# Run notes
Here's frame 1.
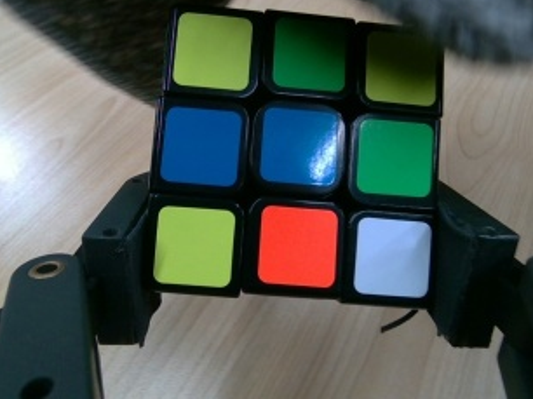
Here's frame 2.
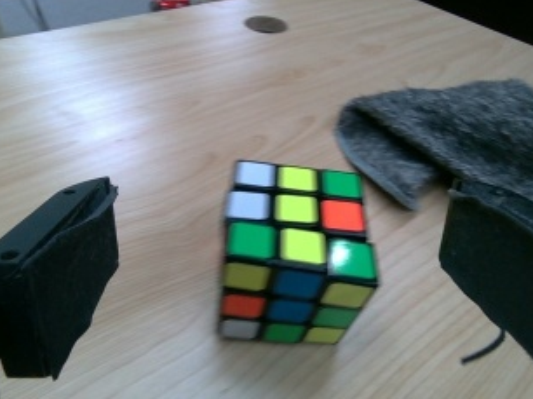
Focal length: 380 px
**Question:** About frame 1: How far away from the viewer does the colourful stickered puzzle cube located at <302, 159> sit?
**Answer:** 84 mm

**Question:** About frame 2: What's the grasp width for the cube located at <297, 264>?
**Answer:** 53 mm

